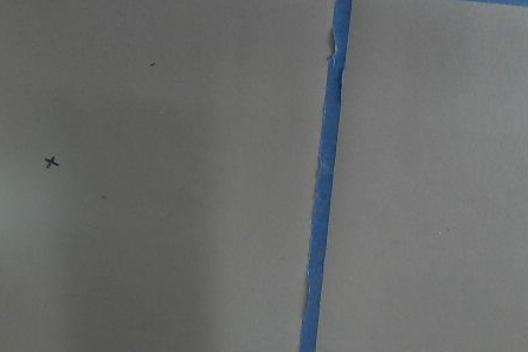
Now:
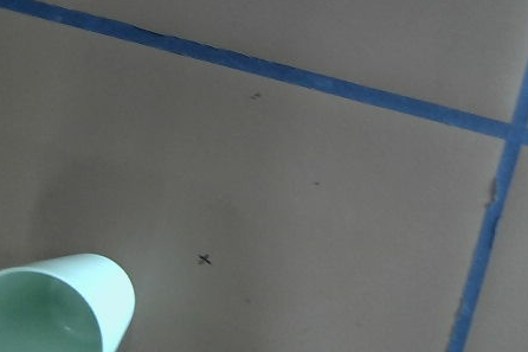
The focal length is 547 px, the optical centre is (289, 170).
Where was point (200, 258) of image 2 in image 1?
[47, 162]
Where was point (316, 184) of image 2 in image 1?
[152, 64]
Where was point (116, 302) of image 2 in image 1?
out of view
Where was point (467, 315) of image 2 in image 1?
[328, 175]
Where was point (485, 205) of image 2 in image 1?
[327, 58]
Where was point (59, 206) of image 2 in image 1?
out of view
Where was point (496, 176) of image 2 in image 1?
[333, 26]
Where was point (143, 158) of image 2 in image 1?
out of view
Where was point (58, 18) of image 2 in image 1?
out of view
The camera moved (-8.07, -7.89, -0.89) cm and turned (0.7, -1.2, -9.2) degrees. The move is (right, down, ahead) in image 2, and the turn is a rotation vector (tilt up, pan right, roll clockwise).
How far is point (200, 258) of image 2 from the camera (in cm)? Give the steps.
Same point in image 1: (47, 162)
Lens distortion: small
With the camera's turn undone = (47, 162) rotated by (-0.7, 1.2, 9.2) degrees = (64, 131)
Shift in x = 64 - 200 = -136 px
Pixels from centre = 64 - 289 = -225 px
Depth = (focal length · move right - pixels from centre · move ahead) / shift = (547 · (-8.07) - (-225) · (-0.89)) / (-136) = (-4414.29 - 200.25) / (-136) = -4614.54 / (-136) = 33.9 cm
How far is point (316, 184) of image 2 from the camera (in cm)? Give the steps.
Same point in image 1: (152, 64)
Lens distortion: small
With the camera's turn undone = (152, 64) rotated by (-0.7, 1.2, 9.2) degrees = (182, 52)
Shift in x = 182 - 316 = -134 px
Pixels from centre = 182 - 289 = -107 px
Depth = (focal length · move right - pixels from centre · move ahead) / shift = (547 · (-8.07) - (-107) · (-0.89)) / (-134) = (-4414.29 - 95.23) / (-134) = -4509.52 / (-134) = 33.7 cm
